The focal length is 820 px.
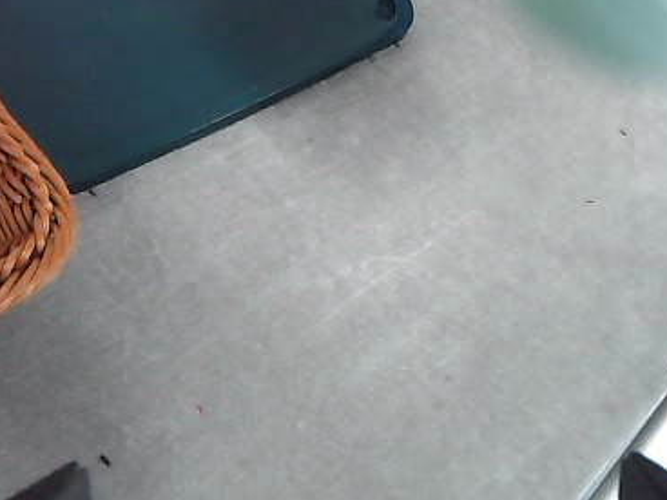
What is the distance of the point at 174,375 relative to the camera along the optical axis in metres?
0.35

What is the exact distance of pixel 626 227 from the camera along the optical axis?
499 mm

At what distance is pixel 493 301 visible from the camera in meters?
0.43

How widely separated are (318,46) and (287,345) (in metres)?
0.18

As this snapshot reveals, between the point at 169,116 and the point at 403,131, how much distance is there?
134 mm

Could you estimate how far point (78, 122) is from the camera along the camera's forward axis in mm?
386

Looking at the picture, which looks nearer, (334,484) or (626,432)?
(334,484)

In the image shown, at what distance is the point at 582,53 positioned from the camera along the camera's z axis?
1.860 feet

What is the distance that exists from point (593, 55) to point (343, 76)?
0.671 ft

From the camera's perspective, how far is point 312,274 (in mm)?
398

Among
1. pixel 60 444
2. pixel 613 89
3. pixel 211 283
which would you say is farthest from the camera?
pixel 613 89

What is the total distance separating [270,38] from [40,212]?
0.21 metres

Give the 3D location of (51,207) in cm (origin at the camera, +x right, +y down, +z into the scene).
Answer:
(-9.9, -1.5, 29.5)

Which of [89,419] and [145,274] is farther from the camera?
[145,274]

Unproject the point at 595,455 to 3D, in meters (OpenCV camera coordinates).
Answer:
(0.133, 0.104, 0.410)

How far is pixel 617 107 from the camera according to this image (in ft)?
1.81

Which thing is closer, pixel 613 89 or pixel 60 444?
pixel 60 444

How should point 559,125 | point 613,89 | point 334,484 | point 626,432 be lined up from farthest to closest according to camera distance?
point 613,89
point 559,125
point 626,432
point 334,484

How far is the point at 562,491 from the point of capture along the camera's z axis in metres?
0.39

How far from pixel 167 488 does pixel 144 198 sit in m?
0.13

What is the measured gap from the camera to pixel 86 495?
123 mm

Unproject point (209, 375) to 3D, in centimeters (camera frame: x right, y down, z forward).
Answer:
(-5.3, 5.4, 35.4)

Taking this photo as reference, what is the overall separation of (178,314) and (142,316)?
16mm
